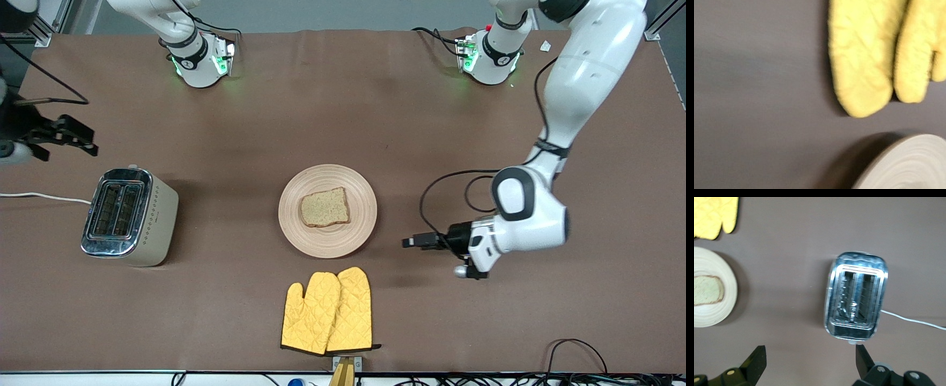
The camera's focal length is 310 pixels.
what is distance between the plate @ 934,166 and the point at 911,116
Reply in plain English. Measured point to point, the plate @ 934,166 and the point at 911,116 are 8.0 centimetres apart.
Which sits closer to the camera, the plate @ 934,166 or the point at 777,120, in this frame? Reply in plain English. In the depth comparison of the plate @ 934,166 and the point at 777,120, the closer one is the point at 777,120.
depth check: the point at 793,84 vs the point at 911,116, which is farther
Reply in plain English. Comparing how far the point at 793,84 and the point at 911,116 are from the camera, the farther is the point at 911,116.
